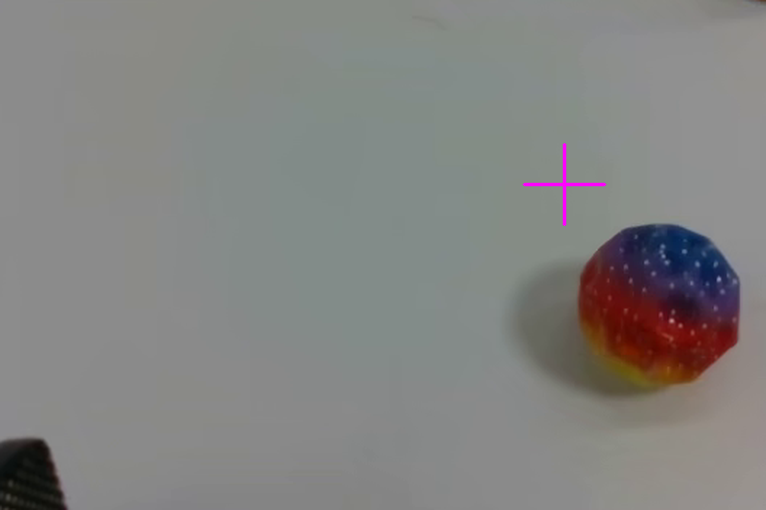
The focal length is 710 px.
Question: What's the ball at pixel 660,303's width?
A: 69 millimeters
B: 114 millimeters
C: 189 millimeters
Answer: A

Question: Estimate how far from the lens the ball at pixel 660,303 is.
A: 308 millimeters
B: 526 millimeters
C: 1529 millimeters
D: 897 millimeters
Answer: A

